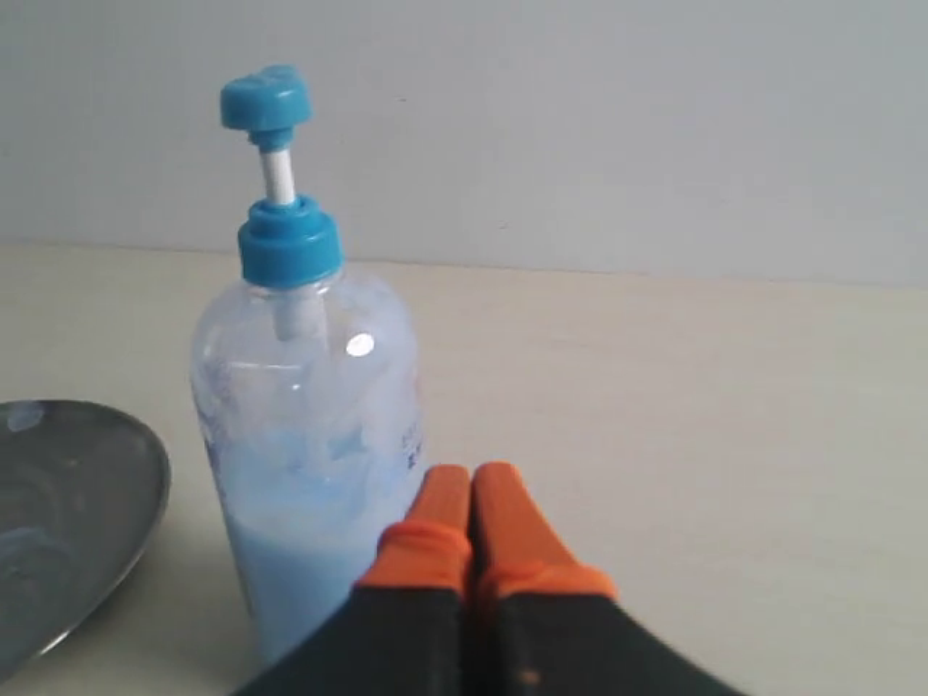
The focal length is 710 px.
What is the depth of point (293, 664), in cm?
6.6
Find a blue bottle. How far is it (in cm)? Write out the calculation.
Position in the image: (312, 435)
Endpoints: (192, 386), (411, 328)
Span in pixels = sqrt((411 - 192)**2 + (386 - 328)**2) = 227 px
Real span ~ 8.2 cm
Distance from the camera = focal length * real span / span in pixels = 710 * 8.2 / 227 = 25.6 cm
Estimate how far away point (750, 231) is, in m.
0.654
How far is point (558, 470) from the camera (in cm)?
45.9
